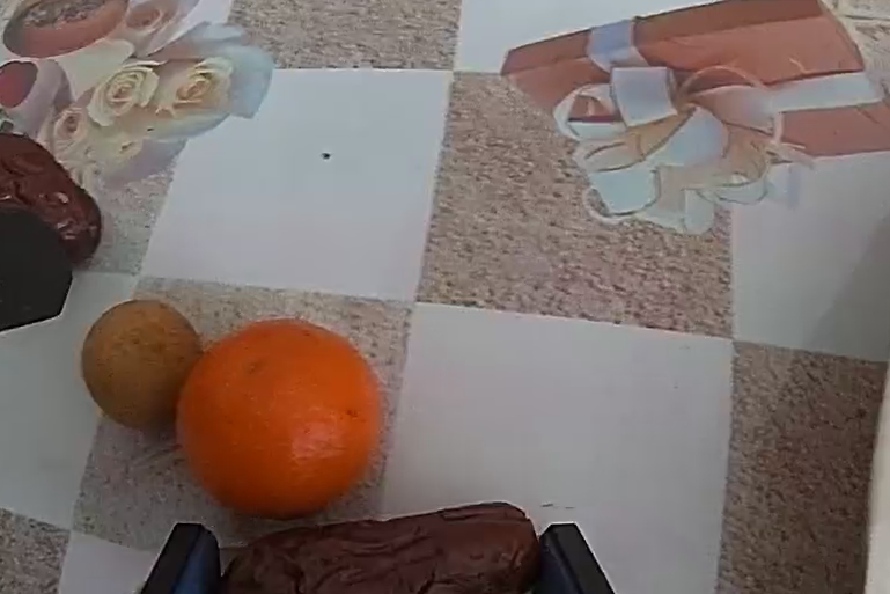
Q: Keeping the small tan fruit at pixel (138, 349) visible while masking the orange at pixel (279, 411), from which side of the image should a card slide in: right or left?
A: Right
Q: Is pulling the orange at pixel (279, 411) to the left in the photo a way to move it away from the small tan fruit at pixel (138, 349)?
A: No
